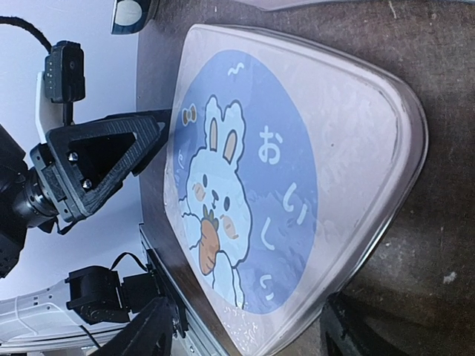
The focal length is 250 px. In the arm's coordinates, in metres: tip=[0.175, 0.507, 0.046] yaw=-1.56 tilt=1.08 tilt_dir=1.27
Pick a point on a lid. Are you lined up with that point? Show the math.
Lid: at (297, 146)
Spot straight below the gripper: (290, 293)
Error right in the image ≈ 0.002 m
Error up in the image ≈ 0.064 m
Image right, in the arm's axes = (cos(yaw), sin(yaw)) = (cos(-1.56), sin(-1.56)) = (0.011, -1.000)
Image up, in the arm's axes = (-sin(yaw), cos(yaw)) = (1.000, 0.011)
Move = error right × image right + error up × image up = 0.002 × (0.011, -1.000) + 0.064 × (1.000, 0.011) = (0.064, -0.001) m
Target = tip + move = (0.175, 0.507) + (0.064, -0.001) = (0.239, 0.506) m
Distance to move = √(0.064² + (-0.001)²) = 0.064 m
Lined up (within 0.02 m)? 0.064 ≥ 0.02, so no
